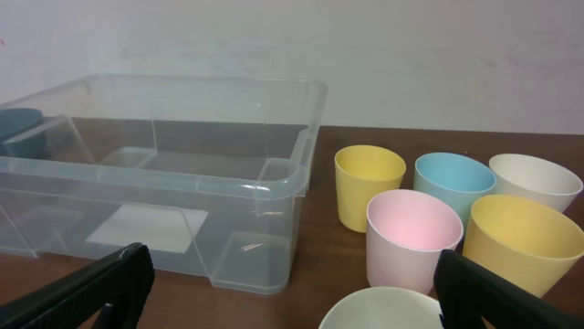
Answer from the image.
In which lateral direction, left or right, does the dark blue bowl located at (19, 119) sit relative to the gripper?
Left
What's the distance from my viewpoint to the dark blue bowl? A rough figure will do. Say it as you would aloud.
Thirty-five centimetres
